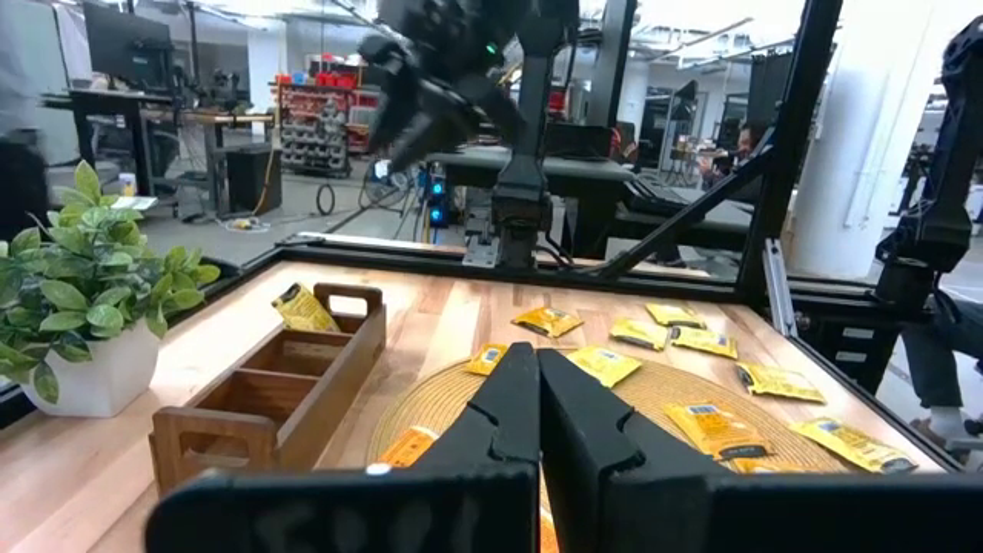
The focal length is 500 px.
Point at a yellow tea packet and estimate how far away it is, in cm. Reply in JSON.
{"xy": [773, 381], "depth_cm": 55.5}
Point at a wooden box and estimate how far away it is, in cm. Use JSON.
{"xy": [278, 440], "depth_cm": 31.2}
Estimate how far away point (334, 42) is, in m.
4.32
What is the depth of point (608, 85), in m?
1.15
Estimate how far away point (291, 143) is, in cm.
447.3
